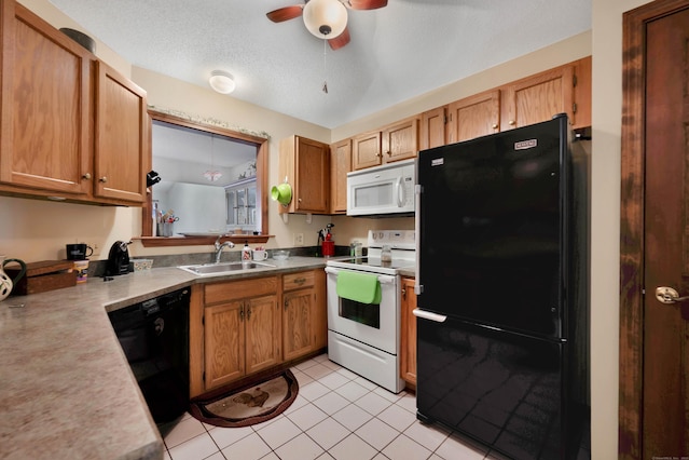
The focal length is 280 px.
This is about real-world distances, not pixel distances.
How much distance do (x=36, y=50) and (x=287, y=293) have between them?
196 cm

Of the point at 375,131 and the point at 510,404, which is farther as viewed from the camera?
the point at 375,131

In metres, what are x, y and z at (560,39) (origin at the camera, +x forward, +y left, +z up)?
(1.89, -1.45, 1.28)

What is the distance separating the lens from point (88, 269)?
1.86m

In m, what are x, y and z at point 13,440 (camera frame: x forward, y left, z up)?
(0.41, 0.48, -0.30)

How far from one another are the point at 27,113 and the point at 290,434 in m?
2.03

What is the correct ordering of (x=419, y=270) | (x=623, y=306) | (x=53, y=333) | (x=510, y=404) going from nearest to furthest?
(x=53, y=333) → (x=623, y=306) → (x=510, y=404) → (x=419, y=270)

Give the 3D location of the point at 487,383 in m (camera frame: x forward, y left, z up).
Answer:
(1.47, -0.75, -0.81)

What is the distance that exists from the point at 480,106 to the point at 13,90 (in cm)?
253

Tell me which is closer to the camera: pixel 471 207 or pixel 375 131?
pixel 471 207

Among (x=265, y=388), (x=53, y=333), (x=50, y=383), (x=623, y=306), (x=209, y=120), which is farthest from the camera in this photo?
(x=209, y=120)

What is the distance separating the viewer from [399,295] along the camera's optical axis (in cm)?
203

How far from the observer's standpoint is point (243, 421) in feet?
5.69

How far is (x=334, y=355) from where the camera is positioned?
2488 mm

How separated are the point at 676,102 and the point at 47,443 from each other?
1958 millimetres

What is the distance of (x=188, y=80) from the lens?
7.88 feet

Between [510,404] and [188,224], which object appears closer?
[510,404]

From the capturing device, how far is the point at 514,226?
4.53ft

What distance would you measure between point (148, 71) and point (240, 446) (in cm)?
272

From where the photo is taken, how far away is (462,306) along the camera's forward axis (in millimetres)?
1578

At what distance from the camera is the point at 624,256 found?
1.16 meters

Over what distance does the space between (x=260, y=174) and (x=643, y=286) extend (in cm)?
291

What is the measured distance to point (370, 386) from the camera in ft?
7.06
